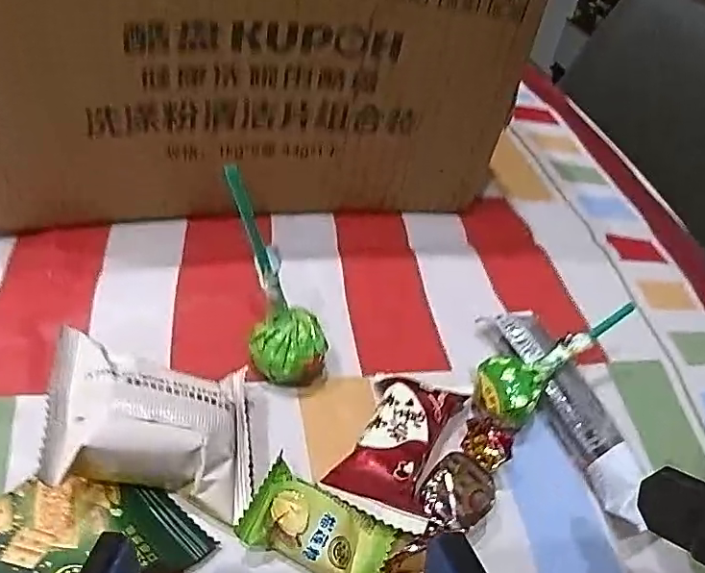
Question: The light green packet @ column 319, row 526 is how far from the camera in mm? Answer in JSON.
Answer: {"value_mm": 150}

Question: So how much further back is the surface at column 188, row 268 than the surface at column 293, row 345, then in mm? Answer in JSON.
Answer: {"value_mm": 42}

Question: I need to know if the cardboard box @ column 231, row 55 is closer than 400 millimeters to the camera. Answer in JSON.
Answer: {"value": true}

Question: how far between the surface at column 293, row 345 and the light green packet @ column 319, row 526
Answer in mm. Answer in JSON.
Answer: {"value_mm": 60}

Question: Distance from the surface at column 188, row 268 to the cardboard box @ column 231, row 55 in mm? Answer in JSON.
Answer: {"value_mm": 86}

